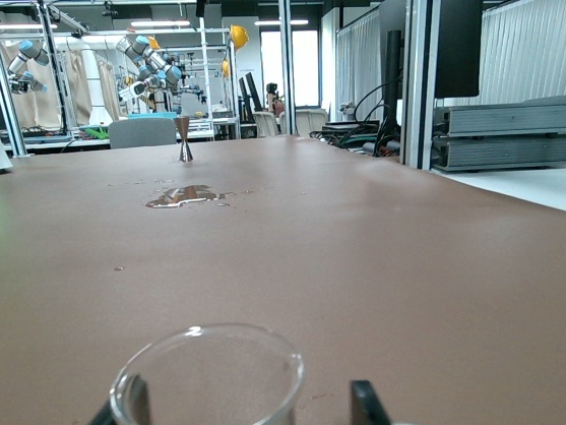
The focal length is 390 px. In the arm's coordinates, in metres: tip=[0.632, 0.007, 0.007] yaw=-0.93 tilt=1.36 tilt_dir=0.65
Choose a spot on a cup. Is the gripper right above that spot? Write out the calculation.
Cup: pixel (204, 399)
Where the gripper would land: (250, 417)
Offset right in the picture ≈ -0.022 m
Offset up in the picture ≈ 0.011 m
Picture right, in the arm's axes = (cos(yaw), sin(yaw)) = (cos(-0.93), sin(-0.93)) = (0.598, -0.802)
Picture up, in the arm's axes = (-sin(yaw), cos(yaw)) = (0.802, 0.598)
Move = offset right * picture right + offset up * picture up = -0.022 * (0.598, -0.802) + 0.011 * (0.802, 0.598) = (-0.004, 0.024) m
Goal = tip + move = (0.632, 0.007) + (-0.004, 0.024) = (0.628, 0.031) m
Length of the move = sqrt((-0.004)^2 + 0.024^2) = 0.024 m
Lined up (within 0.02 m)? 0.024 >= 0.02, so no
